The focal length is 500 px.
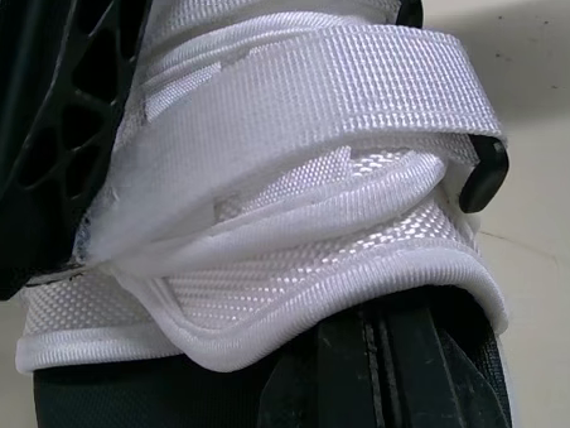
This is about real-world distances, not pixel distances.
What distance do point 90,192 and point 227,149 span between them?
0.03 meters

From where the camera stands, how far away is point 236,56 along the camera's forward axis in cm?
9.1

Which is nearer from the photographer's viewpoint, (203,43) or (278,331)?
(278,331)

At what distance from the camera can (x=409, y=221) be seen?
0.07 meters

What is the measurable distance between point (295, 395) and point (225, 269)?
21 mm

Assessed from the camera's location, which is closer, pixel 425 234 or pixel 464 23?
pixel 425 234

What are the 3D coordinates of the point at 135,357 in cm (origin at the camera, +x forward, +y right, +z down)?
(9.6, -2.9, 2.8)

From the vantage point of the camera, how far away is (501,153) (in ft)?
0.26

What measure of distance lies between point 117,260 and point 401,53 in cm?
5.8

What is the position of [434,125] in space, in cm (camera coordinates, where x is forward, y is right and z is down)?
(7.4, 2.2, -1.3)

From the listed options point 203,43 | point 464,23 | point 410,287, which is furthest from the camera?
point 464,23

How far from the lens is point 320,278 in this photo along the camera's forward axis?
0.07m

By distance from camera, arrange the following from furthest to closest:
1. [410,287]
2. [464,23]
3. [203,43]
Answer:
[464,23] → [203,43] → [410,287]

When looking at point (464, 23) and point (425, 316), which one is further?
point (464, 23)

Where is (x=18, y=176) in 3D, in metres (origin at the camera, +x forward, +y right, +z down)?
(0.076, -0.039, -0.005)

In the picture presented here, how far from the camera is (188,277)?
0.08 metres

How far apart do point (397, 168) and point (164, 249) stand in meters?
0.04

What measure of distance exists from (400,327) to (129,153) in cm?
5.4

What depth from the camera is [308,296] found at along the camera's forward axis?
0.215ft

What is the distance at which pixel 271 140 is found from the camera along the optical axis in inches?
2.90

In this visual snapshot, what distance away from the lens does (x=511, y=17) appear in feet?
0.67

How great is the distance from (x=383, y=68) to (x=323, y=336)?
42 mm

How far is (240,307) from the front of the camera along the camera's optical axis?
0.234 feet
